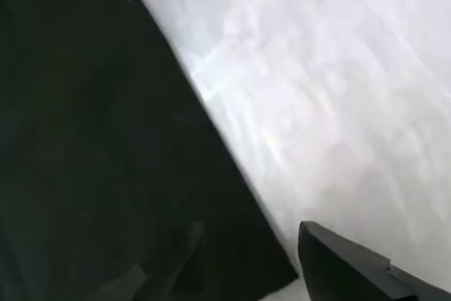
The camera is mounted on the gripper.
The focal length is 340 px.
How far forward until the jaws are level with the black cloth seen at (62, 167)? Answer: 0.054 metres forward.
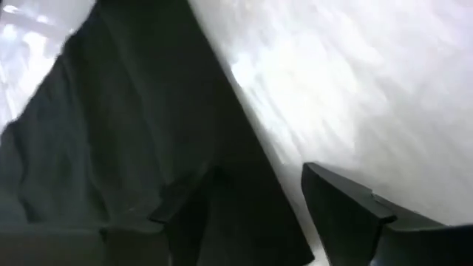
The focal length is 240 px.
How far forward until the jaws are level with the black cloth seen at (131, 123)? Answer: 0.065 metres forward.
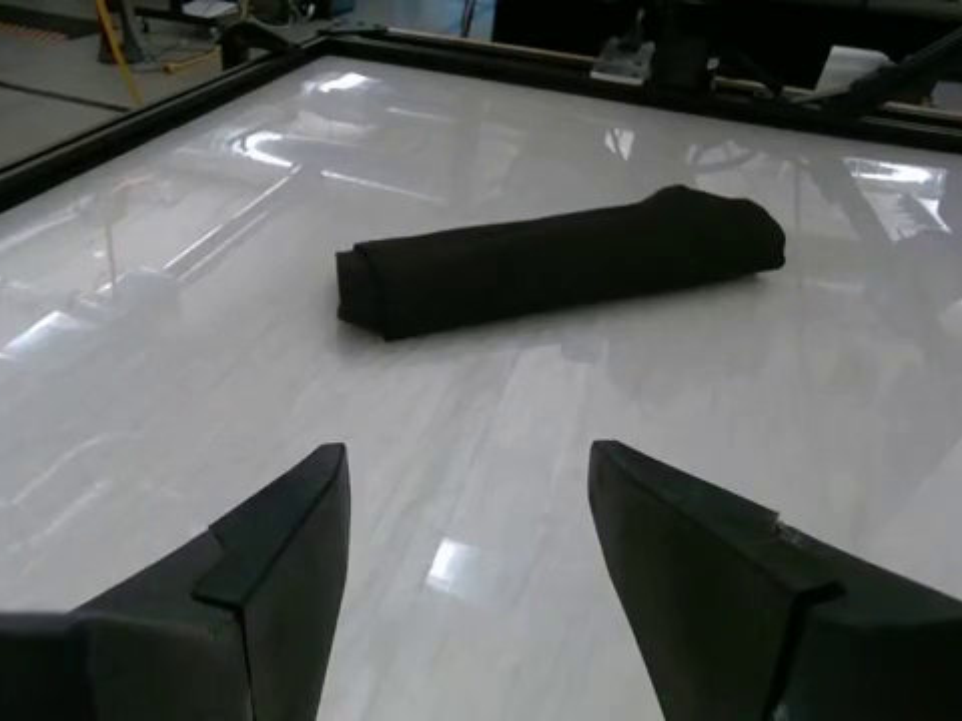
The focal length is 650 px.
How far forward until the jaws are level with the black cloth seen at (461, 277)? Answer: 0.232 metres forward.
